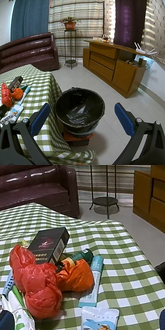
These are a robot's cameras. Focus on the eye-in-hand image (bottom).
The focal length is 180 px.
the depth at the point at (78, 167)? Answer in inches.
80.8 in
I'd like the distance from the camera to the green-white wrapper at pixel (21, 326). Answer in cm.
13.6 cm
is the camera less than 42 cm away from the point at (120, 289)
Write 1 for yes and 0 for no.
1
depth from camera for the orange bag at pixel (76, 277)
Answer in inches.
7.6 in
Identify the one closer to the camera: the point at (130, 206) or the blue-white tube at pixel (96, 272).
the blue-white tube at pixel (96, 272)
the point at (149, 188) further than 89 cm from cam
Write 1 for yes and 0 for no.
1
